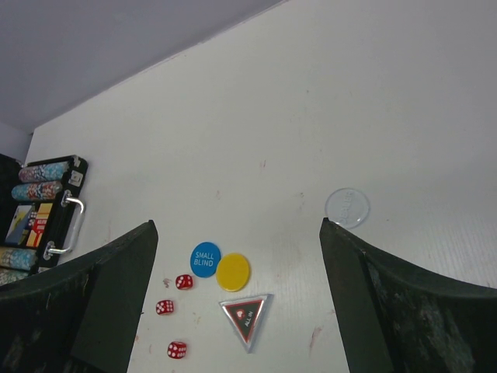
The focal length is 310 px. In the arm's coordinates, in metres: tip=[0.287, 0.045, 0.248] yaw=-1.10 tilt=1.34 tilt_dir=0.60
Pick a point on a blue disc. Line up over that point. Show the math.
Blue disc: pixel (206, 256)
Where the gripper would land: (345, 285)
Error right in the picture ≈ -0.187 m
Error up in the picture ≈ 0.052 m
Picture right, in the arm's axes = (cos(yaw), sin(yaw)) = (cos(-1.10), sin(-1.10)) = (0.454, -0.891)
Picture up, in the arm's axes = (-sin(yaw), cos(yaw)) = (0.891, 0.454)
Move = error right * picture right + error up * picture up = -0.187 * (0.454, -0.891) + 0.052 * (0.891, 0.454) = (-0.039, 0.190) m
Target = tip + move = (0.287, 0.045) + (-0.039, 0.190) = (0.248, 0.235) m
Distance to move = sqrt((-0.039)^2 + 0.190^2) = 0.194 m
Already lined up (within 0.02 m)? 0.194 >= 0.02, so no
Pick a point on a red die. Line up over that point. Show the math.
Red die: pixel (176, 350)
Where the gripper would land: (345, 285)
Error right in the picture ≈ -0.226 m
Error up in the picture ≈ -0.068 m
Picture right, in the arm's axes = (cos(yaw), sin(yaw)) = (cos(-1.10), sin(-1.10)) = (0.454, -0.891)
Picture up, in the arm's axes = (-sin(yaw), cos(yaw)) = (0.891, 0.454)
Move = error right * picture right + error up * picture up = -0.226 * (0.454, -0.891) + (-0.068) * (0.891, 0.454) = (-0.163, 0.170) m
Target = tip + move = (0.287, 0.045) + (-0.163, 0.170) = (0.124, 0.215) m
Distance to move = sqrt((-0.163)^2 + 0.170^2) = 0.236 m
Already lined up (within 0.02 m)? 0.236 >= 0.02, so no
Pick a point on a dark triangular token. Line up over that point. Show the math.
Dark triangular token: pixel (245, 312)
Where the gripper would land: (345, 285)
Error right in the picture ≈ -0.121 m
Error up in the picture ≈ -0.025 m
Picture right, in the arm's axes = (cos(yaw), sin(yaw)) = (cos(-1.10), sin(-1.10)) = (0.454, -0.891)
Picture up, in the arm's axes = (-sin(yaw), cos(yaw)) = (0.891, 0.454)
Move = error right * picture right + error up * picture up = -0.121 * (0.454, -0.891) + (-0.025) * (0.891, 0.454) = (-0.077, 0.096) m
Target = tip + move = (0.287, 0.045) + (-0.077, 0.096) = (0.210, 0.141) m
Distance to move = sqrt((-0.077)^2 + 0.096^2) = 0.123 m
Already lined up (within 0.02 m)? 0.123 >= 0.02, so no
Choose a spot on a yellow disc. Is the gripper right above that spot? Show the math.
Yellow disc: pixel (234, 267)
Where the gripper would land: (345, 285)
Error right in the picture ≈ -0.141 m
Error up in the picture ≈ 0.032 m
Picture right, in the arm's axes = (cos(yaw), sin(yaw)) = (cos(-1.10), sin(-1.10)) = (0.454, -0.891)
Picture up, in the arm's axes = (-sin(yaw), cos(yaw)) = (0.891, 0.454)
Move = error right * picture right + error up * picture up = -0.141 * (0.454, -0.891) + 0.032 * (0.891, 0.454) = (-0.036, 0.140) m
Target = tip + move = (0.287, 0.045) + (-0.036, 0.140) = (0.251, 0.185) m
Distance to move = sqrt((-0.036)^2 + 0.140^2) = 0.145 m
Lined up (within 0.02 m)? 0.145 >= 0.02, so no
